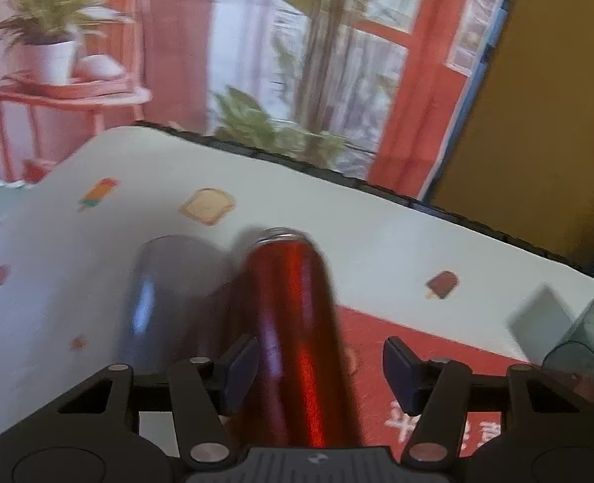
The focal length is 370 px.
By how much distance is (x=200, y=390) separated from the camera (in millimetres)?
83

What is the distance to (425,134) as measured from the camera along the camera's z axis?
0.508m

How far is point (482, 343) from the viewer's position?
24.9cm

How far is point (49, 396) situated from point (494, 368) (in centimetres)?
30.7

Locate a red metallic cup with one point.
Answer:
(295, 341)

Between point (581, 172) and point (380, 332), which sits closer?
point (380, 332)

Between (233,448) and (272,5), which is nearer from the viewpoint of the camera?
(233,448)

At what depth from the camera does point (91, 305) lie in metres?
0.231

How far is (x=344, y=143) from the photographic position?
0.549 meters

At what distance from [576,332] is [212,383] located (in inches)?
10.49

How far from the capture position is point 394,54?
0.431m

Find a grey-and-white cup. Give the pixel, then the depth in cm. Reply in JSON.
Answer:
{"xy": [166, 295], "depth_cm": 18.9}

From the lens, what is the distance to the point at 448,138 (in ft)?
1.655

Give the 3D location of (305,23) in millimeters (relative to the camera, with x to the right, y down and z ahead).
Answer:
(6, -278, 414)

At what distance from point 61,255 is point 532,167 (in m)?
0.538

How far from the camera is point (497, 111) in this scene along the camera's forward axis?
0.428 meters

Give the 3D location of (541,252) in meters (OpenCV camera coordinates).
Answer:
(0.262, 0.011, 0.337)

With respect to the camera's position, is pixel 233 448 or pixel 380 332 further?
pixel 380 332

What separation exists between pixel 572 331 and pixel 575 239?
0.778 ft
